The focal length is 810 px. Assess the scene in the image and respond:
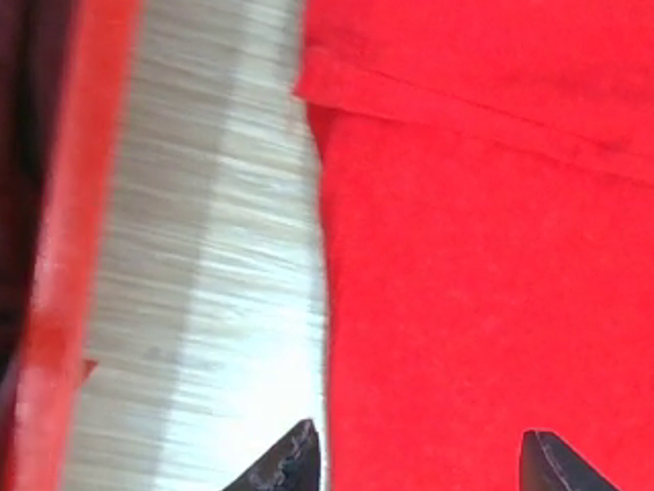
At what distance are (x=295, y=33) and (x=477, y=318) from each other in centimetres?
12.3

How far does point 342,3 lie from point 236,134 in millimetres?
58

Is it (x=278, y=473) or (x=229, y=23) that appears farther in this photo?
(x=229, y=23)

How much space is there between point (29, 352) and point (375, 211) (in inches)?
4.93

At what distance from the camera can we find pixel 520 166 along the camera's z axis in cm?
30.1

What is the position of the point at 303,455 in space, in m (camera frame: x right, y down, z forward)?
(-0.004, 0.034, 0.128)

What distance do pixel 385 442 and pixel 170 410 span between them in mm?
83

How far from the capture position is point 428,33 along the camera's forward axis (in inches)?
11.34

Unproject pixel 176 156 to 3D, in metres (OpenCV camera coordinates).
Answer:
(-0.052, -0.030, 0.299)

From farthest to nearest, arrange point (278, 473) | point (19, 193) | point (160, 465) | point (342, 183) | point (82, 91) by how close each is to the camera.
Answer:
point (160, 465) > point (342, 183) > point (19, 193) > point (82, 91) > point (278, 473)

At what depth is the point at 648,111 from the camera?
0.980ft

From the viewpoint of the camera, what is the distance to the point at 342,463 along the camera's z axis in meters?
0.313

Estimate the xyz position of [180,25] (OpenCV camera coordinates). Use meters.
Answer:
(-0.048, -0.074, 0.293)

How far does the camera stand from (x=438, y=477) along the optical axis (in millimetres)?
316

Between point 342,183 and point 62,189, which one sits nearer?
point 62,189

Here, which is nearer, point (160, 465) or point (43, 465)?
point (43, 465)

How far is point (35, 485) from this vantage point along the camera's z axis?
0.232 m

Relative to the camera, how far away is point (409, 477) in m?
0.316

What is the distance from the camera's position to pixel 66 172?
0.726 feet

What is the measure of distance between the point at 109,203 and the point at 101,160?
81mm

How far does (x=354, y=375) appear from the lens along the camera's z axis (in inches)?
12.09

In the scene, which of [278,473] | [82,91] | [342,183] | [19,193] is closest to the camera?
[278,473]
